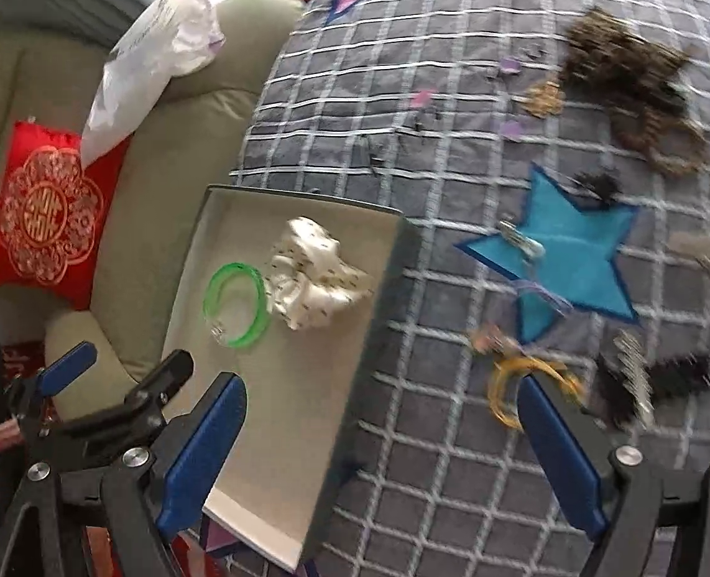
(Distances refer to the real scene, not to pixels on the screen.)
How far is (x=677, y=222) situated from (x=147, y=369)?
0.708m

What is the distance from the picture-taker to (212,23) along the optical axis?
484 mm

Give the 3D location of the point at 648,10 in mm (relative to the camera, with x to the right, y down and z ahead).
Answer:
(284, -274, 214)

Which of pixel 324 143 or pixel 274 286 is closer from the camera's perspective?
pixel 274 286

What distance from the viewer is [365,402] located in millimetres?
275

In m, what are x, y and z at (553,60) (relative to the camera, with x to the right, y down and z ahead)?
(0.168, -0.198, 0.254)

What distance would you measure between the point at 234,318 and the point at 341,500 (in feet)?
0.608

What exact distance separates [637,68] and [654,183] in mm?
91

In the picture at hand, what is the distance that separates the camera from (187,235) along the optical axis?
1.866 ft

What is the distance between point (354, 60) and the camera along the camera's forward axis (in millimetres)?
344

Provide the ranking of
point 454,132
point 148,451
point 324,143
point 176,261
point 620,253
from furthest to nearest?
point 176,261 → point 324,143 → point 454,132 → point 620,253 → point 148,451

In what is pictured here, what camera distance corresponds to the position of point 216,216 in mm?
360

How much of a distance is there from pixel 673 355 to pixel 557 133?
0.186 metres

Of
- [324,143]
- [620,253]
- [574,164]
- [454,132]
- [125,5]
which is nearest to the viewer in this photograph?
[620,253]

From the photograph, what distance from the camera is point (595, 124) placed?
23.3cm

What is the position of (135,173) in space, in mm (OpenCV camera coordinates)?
(-447, -225, 655)

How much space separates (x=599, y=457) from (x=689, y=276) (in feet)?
0.717

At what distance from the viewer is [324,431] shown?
28.5 cm

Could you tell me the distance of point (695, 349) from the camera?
17.9 centimetres

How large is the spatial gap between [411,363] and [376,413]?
0.046 metres

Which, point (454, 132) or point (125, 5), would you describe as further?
point (125, 5)

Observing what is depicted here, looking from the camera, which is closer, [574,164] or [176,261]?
[574,164]

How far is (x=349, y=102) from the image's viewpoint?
0.334 meters
